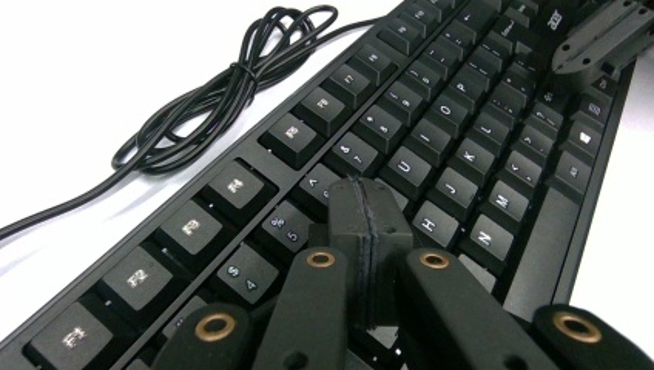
i need the depth for point (539, 36)
1) 7.3in 2) 3.8in 3) 1.9in
Answer: 1
Tell me the distance between the camera and point (352, 57).
1) 12.8in 2) 5.9in 3) 8.6in
Answer: 2
From the camera, how far is point (56, 133)?
1) 1.5in 2) 2.8in 3) 5.2in 4) 0.8in
Answer: 3
Let me know the depth of point (310, 136).
1) 2.4in 2) 4.9in
Answer: 2
How much is the distance from point (56, 133) to point (424, 193)?
1) 5.8in 2) 2.8in 3) 12.1in 4) 1.3in
Answer: 1
